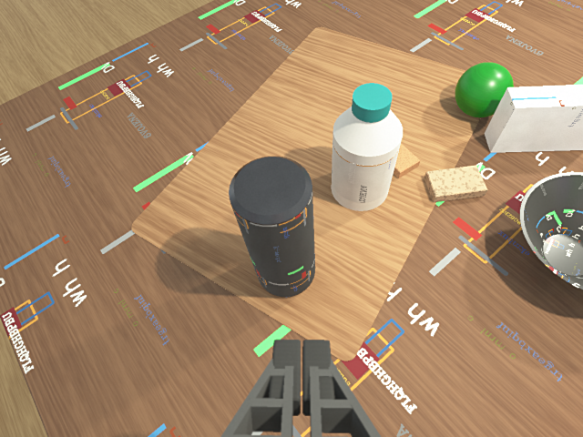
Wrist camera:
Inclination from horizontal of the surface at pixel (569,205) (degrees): 52
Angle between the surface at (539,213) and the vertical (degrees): 38
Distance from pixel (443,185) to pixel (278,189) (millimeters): 211
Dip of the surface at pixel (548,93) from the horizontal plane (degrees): 0
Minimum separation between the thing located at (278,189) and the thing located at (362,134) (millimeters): 62
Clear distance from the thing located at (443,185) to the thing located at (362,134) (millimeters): 38
